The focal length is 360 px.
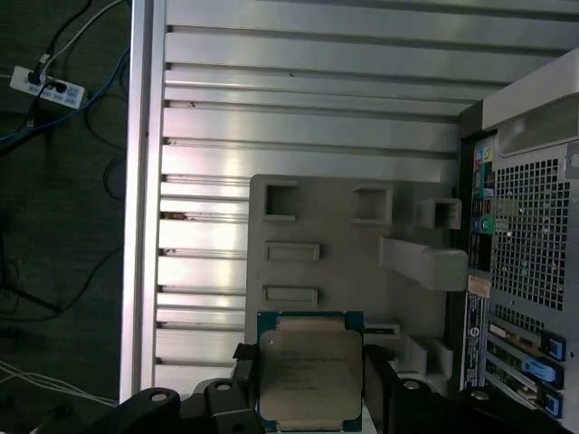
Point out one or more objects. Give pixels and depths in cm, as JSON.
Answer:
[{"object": "cpu", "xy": [309, 391], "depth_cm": 14.3}]

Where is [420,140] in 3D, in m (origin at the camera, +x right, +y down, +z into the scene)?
(0.142, -0.088, 0.387)

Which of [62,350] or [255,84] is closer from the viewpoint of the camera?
[255,84]

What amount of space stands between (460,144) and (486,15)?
15.0 cm

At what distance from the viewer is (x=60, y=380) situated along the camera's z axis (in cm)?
120.8

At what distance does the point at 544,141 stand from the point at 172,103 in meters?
0.349

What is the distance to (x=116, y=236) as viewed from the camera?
1.179 meters

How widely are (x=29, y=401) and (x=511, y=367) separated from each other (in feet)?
4.893

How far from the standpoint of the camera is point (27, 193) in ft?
3.818

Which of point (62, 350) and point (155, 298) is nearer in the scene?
point (155, 298)

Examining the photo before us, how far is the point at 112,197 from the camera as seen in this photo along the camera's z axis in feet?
3.851

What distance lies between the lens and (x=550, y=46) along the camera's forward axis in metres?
0.390

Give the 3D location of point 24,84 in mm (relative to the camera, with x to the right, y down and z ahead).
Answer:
(-844, -437, 1128)

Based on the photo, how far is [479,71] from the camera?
1.271 ft

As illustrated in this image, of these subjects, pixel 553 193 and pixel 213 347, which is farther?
pixel 213 347

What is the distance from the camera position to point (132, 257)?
379 mm

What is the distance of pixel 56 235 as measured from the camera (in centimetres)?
117.4

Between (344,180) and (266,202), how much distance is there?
0.294 ft
